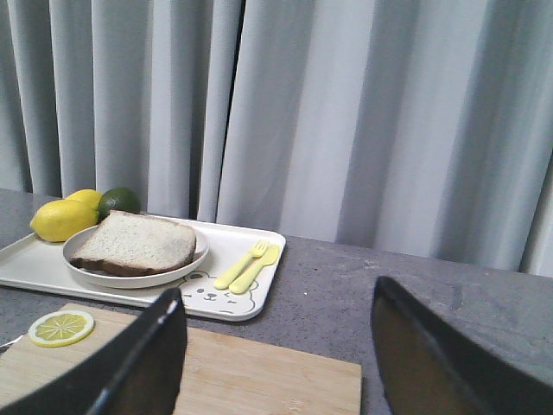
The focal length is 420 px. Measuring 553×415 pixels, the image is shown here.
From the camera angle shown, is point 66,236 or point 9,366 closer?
point 9,366

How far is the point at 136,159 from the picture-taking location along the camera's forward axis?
841mm

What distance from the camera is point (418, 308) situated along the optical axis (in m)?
0.10

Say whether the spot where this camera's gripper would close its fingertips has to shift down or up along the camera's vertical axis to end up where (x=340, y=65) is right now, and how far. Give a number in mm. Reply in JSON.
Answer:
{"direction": "up", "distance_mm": 243}

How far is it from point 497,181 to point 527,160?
0.07 m

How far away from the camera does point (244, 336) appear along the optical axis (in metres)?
0.47

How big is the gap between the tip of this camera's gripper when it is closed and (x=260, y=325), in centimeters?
39.8

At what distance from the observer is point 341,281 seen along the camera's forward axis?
2.011 ft

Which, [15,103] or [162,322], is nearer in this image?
[162,322]

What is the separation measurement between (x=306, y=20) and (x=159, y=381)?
679mm

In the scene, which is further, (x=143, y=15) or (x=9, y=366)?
(x=143, y=15)

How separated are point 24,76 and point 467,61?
0.77 meters

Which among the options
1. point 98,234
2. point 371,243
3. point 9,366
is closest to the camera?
point 9,366

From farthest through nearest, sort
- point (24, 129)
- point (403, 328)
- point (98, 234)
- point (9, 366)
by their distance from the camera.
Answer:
1. point (24, 129)
2. point (98, 234)
3. point (9, 366)
4. point (403, 328)

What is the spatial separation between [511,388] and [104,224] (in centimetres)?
59.7

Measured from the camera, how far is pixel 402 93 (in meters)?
0.69

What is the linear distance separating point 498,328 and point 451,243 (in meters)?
0.23

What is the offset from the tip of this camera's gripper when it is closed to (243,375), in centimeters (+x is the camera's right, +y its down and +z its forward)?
(-3.4, 13.2, 27.5)

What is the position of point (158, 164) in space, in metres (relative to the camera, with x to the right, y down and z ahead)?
(-0.227, -0.063, 0.797)

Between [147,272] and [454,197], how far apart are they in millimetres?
499

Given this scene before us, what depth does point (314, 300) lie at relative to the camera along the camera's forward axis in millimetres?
559

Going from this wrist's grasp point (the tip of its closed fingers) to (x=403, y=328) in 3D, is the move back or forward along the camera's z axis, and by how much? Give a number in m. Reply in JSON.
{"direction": "back", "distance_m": 0.019}

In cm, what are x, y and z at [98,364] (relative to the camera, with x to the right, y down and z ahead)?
(-3.3, 3.0, 7.7)

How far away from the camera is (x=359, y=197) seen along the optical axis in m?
0.74

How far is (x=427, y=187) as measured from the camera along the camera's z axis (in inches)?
27.97

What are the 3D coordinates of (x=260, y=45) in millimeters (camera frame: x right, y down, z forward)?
(-31, -248, 687)

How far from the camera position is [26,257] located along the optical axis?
1.977ft
